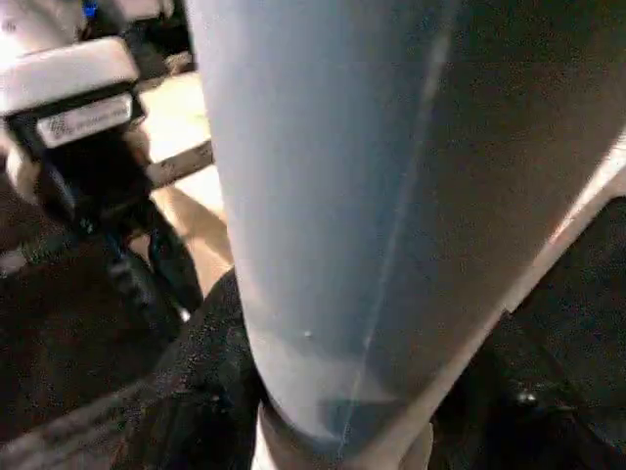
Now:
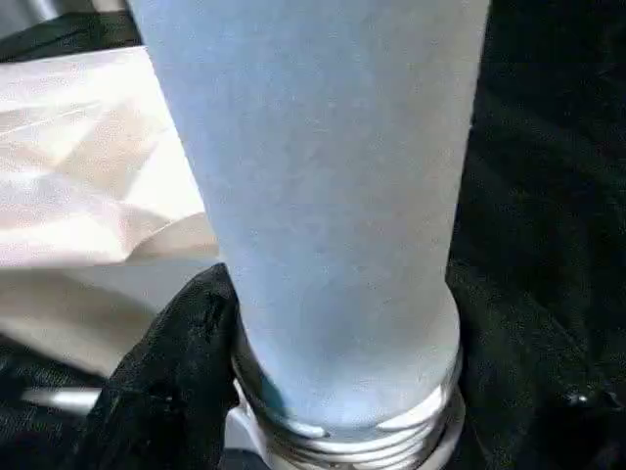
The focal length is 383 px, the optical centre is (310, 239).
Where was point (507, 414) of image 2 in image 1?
on the gripper
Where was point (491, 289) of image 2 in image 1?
on the gripper
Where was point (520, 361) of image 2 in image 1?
on the gripper
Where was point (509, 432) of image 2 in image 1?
on the gripper
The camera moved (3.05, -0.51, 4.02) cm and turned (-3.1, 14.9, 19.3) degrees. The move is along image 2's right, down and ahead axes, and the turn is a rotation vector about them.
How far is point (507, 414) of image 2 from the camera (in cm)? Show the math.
In image 1: it moves with the camera, so can't triangulate
Depth ≈ 6.6 cm
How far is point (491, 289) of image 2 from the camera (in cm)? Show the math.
In image 1: it moves with the camera, so can't triangulate
Depth ≈ 8.2 cm
